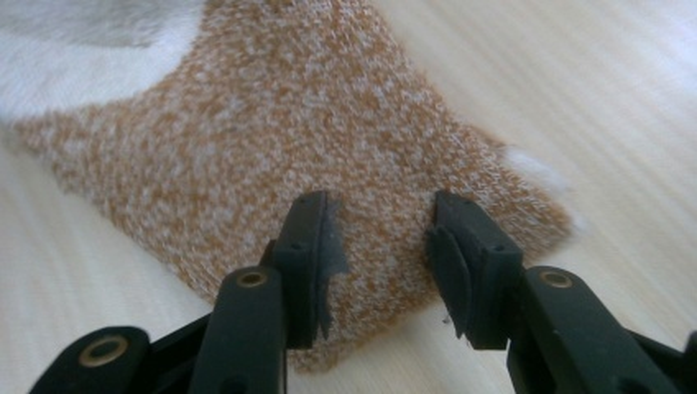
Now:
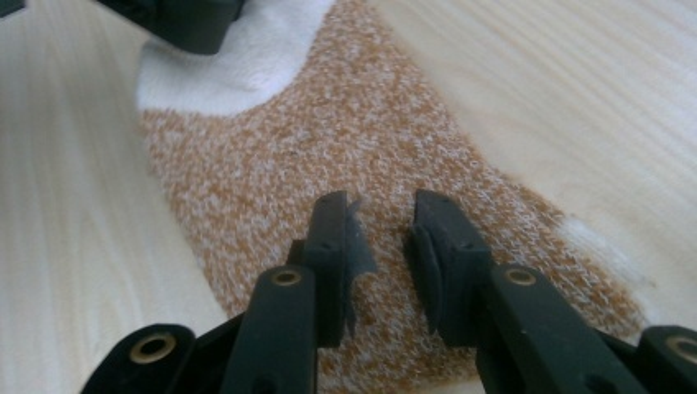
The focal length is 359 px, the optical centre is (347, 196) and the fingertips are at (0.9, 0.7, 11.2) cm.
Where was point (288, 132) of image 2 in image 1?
[219, 106]
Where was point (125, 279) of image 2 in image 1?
[52, 256]
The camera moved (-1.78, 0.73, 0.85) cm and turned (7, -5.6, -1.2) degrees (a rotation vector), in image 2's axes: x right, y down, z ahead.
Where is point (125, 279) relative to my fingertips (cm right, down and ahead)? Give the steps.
In image 1: (52, 256)
Lens distortion: small
Corrected for the turn = (52, 256) rotated by (-7, 5.6, 1.2) degrees = (98, 291)
Parallax in x = 98 − 125 = -27 px
Pixels from centre = 98 − 347 = -249 px
Depth = (focal length × move right − pixels from centre × move ahead) / parallax = (359 × (-1.78) − (-249) × 0.85) / (-27) = (-639.02 − (-211.65)) / (-27) = -427.37 / (-27) = 15.8 cm
Right of the camera = (x − centre x) × depth / focal length = (125 − 347) × 15.8 / 359 = -9.8 cm
Down from the camera = (y − centre y) × depth / focal length = (279 − 196) × 15.8 / 359 = 3.7 cm
From the fingertips = (right, down, depth) − fingertips = (-9.8, 3.7, 15.8) − (0.9, 0.7, 11.2) = (-10.7, 3.0, 4.6) cm
Is that point where the fingertips would close? no
